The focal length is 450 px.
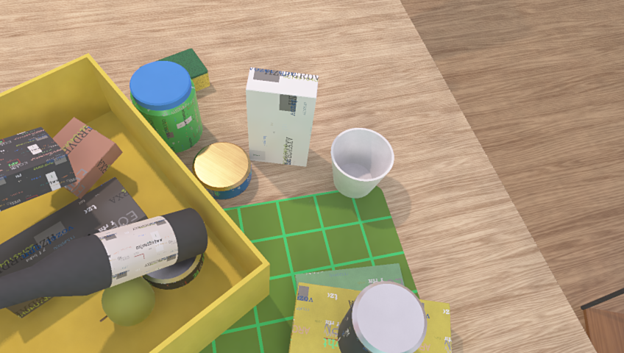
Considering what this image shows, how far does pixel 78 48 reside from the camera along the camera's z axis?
787mm

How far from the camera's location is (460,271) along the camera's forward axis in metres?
0.64

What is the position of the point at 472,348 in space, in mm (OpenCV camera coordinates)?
(209, 226, 585)

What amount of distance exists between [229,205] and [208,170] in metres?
0.06

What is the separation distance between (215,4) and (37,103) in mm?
401

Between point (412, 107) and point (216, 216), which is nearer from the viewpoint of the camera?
point (216, 216)

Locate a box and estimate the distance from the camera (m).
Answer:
(86,154), 0.593 m

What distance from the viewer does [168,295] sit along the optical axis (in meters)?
0.58

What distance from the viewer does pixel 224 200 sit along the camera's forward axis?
0.66 m

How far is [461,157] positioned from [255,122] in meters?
0.35

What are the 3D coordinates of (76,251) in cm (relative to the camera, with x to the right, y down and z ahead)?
(-23.7, 7.6, 45.0)

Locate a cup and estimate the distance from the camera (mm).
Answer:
(360, 161), 703 mm

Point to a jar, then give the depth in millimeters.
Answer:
(168,103), 598 millimeters

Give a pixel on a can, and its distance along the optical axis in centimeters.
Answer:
(223, 170), 64.8 centimeters

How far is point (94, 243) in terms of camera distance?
46.4 centimetres

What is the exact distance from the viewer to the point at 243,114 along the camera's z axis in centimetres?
74.6

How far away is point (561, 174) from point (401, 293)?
1.44 m

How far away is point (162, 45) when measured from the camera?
809 mm

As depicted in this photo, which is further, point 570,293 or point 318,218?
point 570,293

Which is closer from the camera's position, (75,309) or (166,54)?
(75,309)

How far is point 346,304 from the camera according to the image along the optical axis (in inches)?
21.45
